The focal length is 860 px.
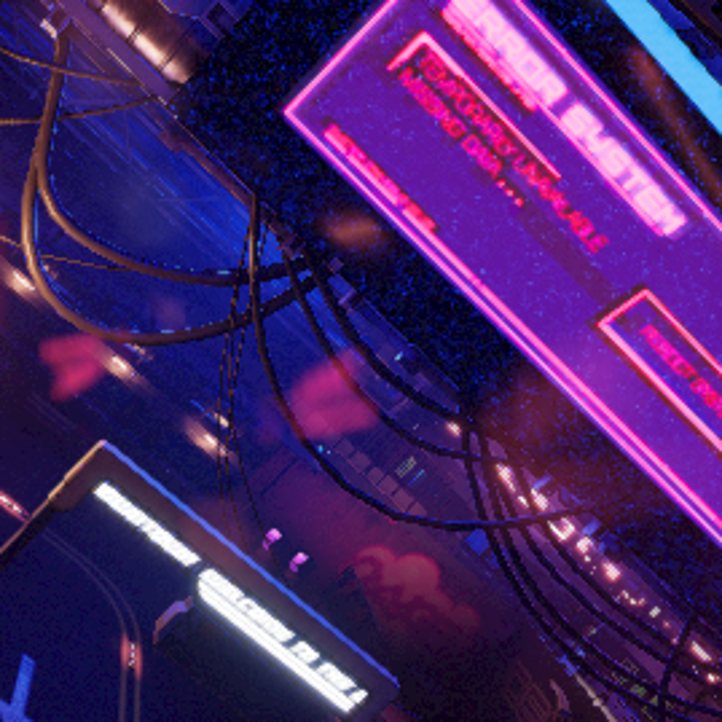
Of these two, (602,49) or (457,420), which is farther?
(457,420)

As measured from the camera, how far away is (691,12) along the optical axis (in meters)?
4.31

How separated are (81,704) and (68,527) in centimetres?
761

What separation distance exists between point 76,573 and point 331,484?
14.8 m

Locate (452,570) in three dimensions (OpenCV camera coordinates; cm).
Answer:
(359, 913, 3883)

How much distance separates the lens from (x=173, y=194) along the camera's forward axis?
1211 inches

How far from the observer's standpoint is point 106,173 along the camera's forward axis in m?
31.2

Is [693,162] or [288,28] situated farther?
[693,162]

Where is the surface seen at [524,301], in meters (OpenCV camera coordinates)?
(1.91, -0.73, 11.39)

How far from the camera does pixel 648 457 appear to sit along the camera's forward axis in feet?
41.0

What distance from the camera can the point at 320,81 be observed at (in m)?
10.0

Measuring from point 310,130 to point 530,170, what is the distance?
258 centimetres

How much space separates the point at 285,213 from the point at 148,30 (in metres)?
2.81

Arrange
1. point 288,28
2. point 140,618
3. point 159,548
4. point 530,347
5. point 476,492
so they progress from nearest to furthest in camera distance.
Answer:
point 288,28, point 159,548, point 530,347, point 476,492, point 140,618

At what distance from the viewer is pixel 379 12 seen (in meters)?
9.74

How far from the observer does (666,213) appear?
10910mm

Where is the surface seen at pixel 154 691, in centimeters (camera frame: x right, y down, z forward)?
(-553, 874, 2191)

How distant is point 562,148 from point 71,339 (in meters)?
25.9

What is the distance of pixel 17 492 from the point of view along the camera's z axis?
24366mm

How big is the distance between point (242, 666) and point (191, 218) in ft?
74.1

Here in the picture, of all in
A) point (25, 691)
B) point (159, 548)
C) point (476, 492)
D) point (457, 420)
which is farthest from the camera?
point (25, 691)

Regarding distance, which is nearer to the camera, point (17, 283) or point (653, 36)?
point (653, 36)

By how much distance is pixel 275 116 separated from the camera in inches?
402
